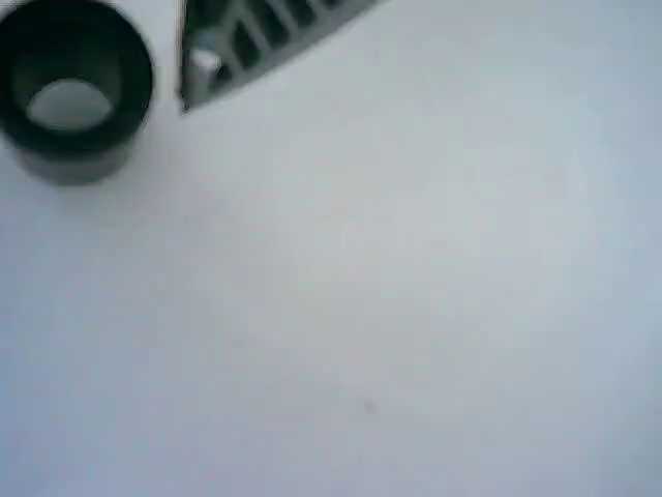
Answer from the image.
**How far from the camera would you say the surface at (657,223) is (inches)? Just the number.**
6.9

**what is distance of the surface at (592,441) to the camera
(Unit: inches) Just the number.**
7.0

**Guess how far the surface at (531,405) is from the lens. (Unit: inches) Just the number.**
7.0

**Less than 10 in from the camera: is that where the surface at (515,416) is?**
Yes

